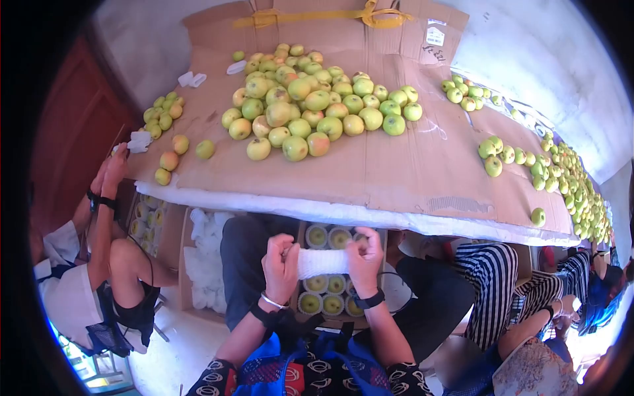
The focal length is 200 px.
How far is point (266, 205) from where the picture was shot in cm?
44.7

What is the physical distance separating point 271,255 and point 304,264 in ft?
0.213

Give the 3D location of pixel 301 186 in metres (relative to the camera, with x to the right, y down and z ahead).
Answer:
(-0.081, -0.042, 0.463)

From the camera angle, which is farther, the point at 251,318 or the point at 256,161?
the point at 256,161

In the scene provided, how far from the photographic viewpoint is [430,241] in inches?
32.71

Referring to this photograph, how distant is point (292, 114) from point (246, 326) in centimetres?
49.3

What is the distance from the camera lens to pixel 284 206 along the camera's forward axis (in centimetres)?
45.0

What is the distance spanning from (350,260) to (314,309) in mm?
344

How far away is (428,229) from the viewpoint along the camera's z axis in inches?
17.30

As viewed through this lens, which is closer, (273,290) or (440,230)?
(273,290)

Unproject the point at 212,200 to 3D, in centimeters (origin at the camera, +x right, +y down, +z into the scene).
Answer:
(-31.3, -1.1, 44.4)

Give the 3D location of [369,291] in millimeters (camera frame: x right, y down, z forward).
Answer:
(62, 166, 357)

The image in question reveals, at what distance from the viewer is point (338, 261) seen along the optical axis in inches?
14.41

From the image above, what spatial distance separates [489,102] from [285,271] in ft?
3.691

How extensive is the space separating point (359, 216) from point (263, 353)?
1.134 ft

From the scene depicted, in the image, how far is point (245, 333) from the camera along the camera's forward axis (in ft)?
0.947

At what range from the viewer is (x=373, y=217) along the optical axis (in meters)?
0.450

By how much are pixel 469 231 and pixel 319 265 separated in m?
0.397

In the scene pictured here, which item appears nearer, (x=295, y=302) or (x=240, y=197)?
(x=240, y=197)

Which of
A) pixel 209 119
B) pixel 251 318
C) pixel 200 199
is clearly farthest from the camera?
pixel 209 119

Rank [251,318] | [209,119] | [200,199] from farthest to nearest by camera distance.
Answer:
[209,119], [200,199], [251,318]

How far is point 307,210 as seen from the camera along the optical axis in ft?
1.483

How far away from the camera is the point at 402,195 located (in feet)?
1.516
